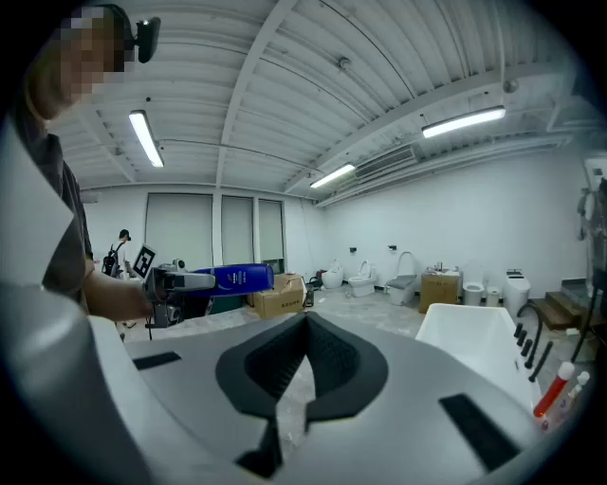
Question: Is the point at [298, 213] at less than 7.4 metres from the camera? (yes/no)
Answer: Yes.

Question: Give me the range from the camera to the point at [322, 303]. Tell me briefly.
Answer: Close to 2.85 metres.

Question: How much more distant than the point at [417, 311] is the point at [316, 244]? Tell me briefly.
Answer: Just about 2.62 metres.

Question: So how far is the point at [334, 175] from the point at [235, 188]? Answer in a sentence.
Answer: The distance is about 2.50 metres.

Question: Distance of the point at [334, 175] from camera < 5 metres? (yes/no)
Answer: Yes.

Question: Give me the direct distance from the point at [298, 213] to the point at [316, 244]. Answer in a sentence.
Answer: My estimate is 1.14 metres.

Question: Tell me how far it is between the point at [322, 303] and the point at [360, 152]. Tell me briefly.
Answer: approx 3.11 metres

